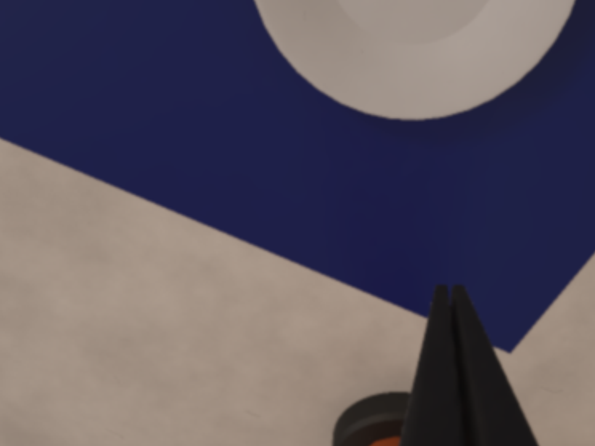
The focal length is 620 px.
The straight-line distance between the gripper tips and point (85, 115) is 0.265 meters.
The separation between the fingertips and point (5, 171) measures 0.306 meters.
